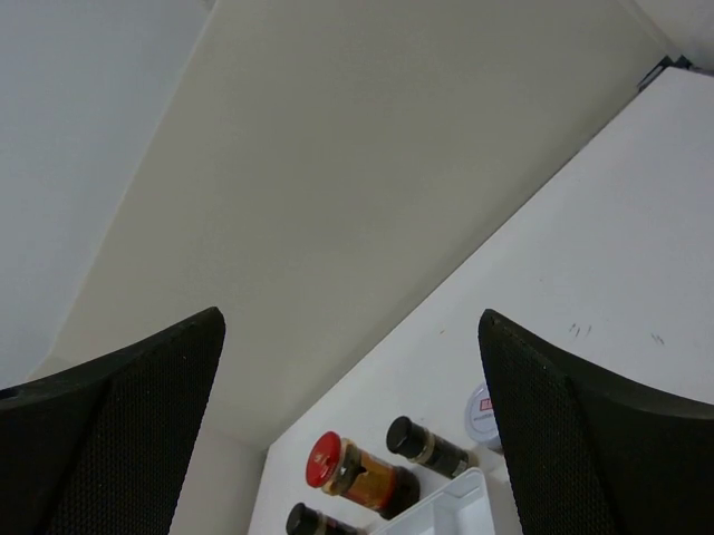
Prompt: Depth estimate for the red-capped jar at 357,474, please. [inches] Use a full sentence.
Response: Seen from the camera, the red-capped jar at 357,474 lies at a depth of 19.9 inches.

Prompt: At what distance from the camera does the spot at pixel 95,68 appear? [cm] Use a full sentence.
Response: From where the picture was taken, the spot at pixel 95,68 is about 71.3 centimetres away.

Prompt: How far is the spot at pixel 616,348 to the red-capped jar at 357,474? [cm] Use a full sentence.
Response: The estimated distance from the red-capped jar at 357,474 to the spot at pixel 616,348 is 31.3 centimetres.

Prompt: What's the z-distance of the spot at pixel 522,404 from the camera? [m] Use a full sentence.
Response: In this image, the depth of the spot at pixel 522,404 is roughly 0.106 metres.

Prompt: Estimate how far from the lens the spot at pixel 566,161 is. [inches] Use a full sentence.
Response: Looking through the camera, the spot at pixel 566,161 is about 28.2 inches away.

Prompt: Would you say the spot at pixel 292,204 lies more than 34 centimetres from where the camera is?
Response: Yes

